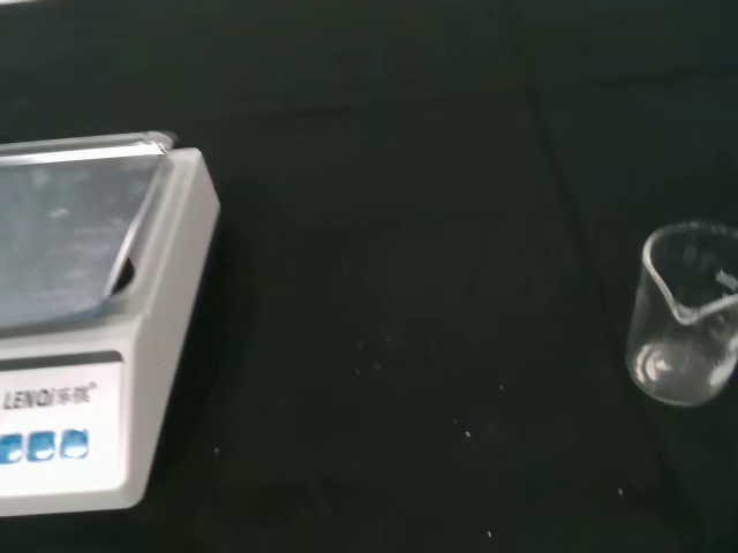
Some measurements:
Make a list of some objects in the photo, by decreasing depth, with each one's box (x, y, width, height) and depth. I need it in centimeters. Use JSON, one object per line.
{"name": "white digital scale", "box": [0, 132, 219, 384], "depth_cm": 37.4}
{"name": "clear glass beaker", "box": [626, 222, 112, 184], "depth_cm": 32.0}

